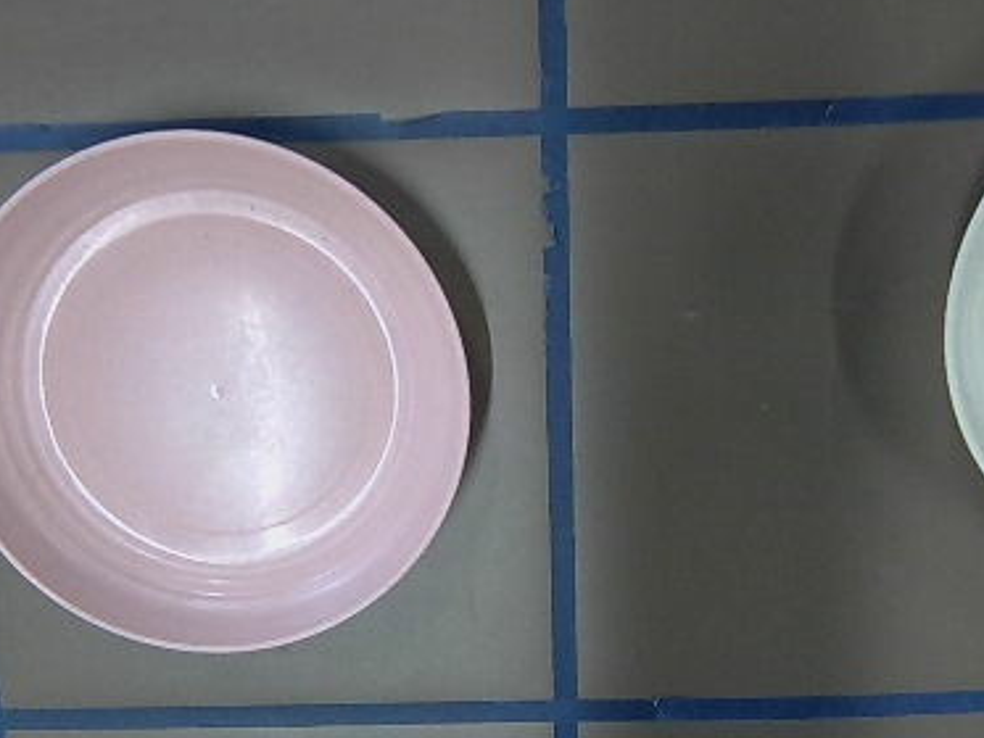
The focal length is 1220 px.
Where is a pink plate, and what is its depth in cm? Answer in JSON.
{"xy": [201, 375], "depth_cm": 48.3}
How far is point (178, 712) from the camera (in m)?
0.520
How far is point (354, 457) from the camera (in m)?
0.489
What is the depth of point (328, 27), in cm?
45.3
